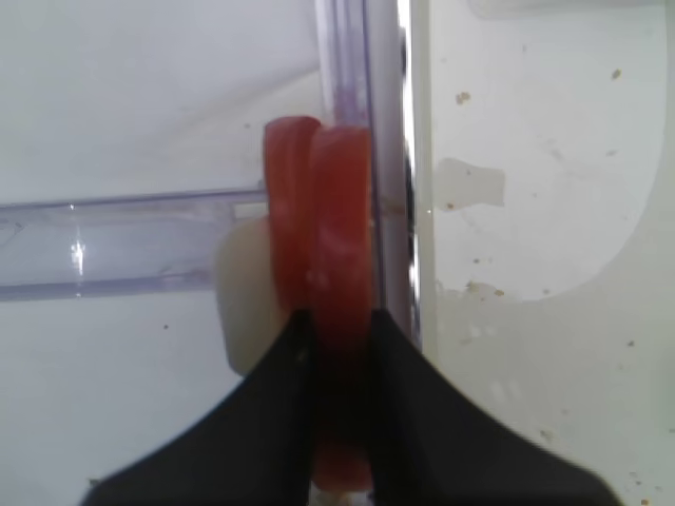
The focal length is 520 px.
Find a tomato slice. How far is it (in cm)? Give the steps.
Position in the image: (289, 136)
Opposite edges: (280, 304), (293, 117)
Size in the image = √((293 − 280)² + (304 − 117)²) = 187 px
Actual size ≈ 4.2 cm
Depth = focal length × actual size ÷ size in the image = 520 × 4.2 ÷ 187 = 11.7 cm
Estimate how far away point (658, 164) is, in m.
0.16
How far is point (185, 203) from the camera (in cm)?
17.4
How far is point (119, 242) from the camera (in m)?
0.18
